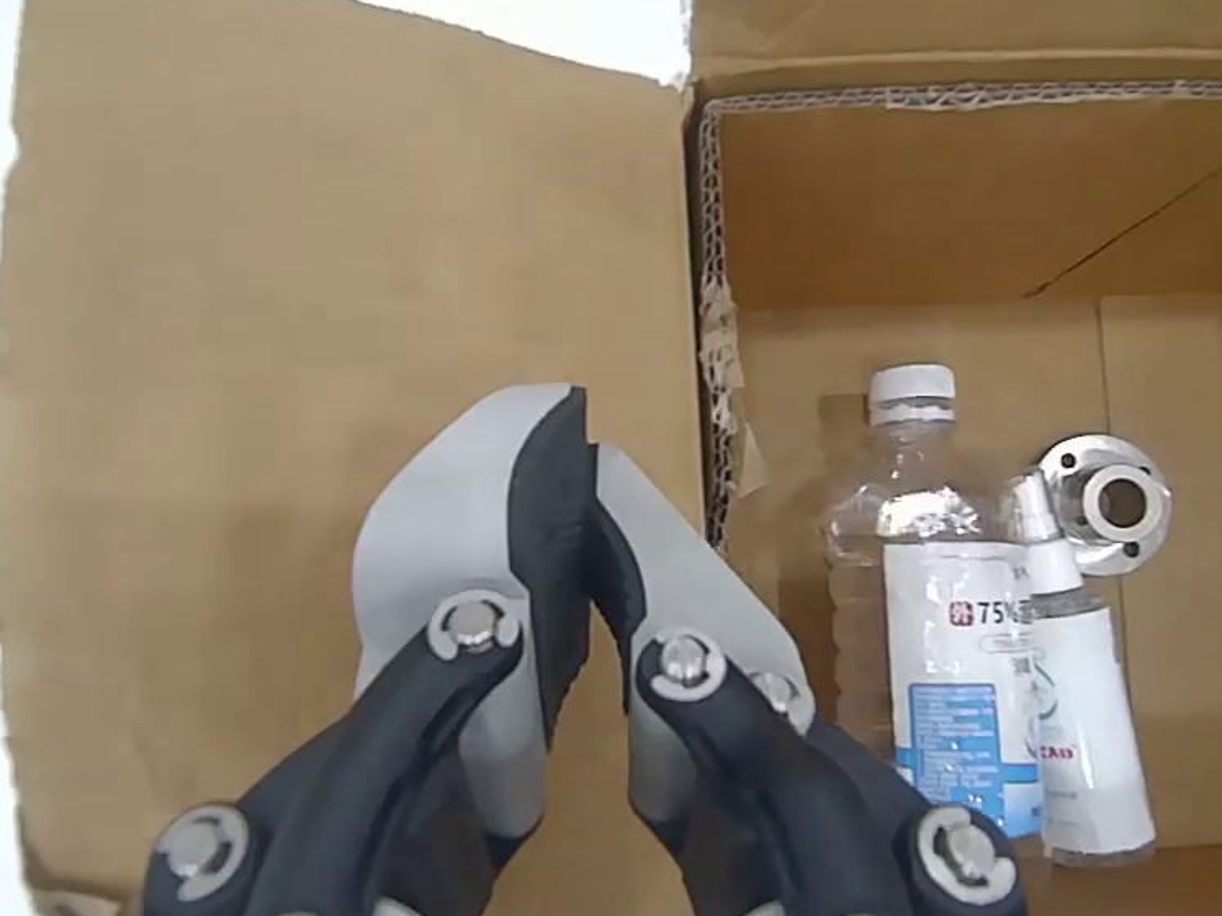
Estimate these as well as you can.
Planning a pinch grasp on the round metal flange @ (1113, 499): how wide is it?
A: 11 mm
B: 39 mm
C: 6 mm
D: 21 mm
B: 39 mm
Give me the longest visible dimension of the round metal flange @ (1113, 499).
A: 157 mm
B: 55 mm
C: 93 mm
B: 55 mm
